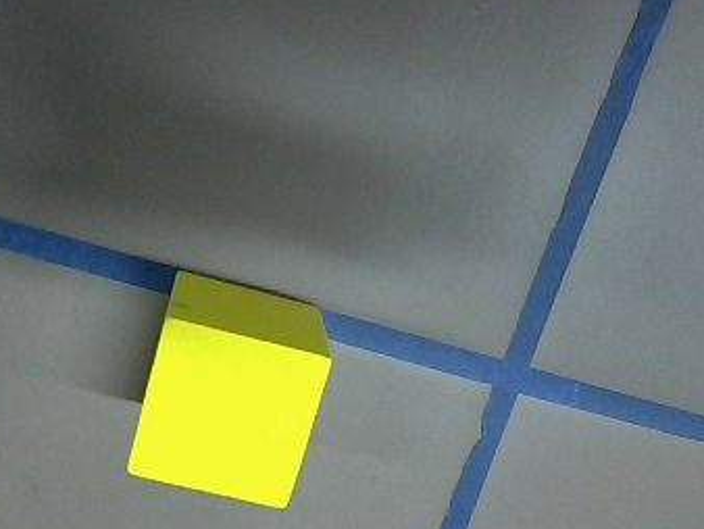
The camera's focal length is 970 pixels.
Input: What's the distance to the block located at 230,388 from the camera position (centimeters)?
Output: Around 27 centimeters.
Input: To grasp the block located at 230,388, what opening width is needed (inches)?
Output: Close to 2 inches.
